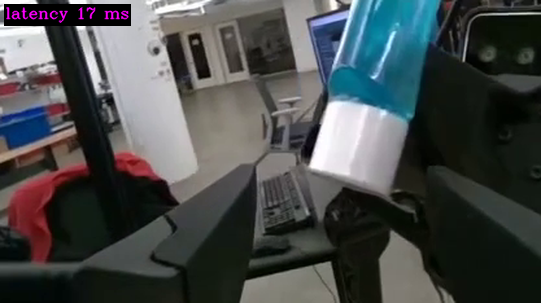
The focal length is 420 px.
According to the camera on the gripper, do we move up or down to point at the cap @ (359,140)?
Up

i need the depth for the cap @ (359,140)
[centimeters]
10.5 centimeters

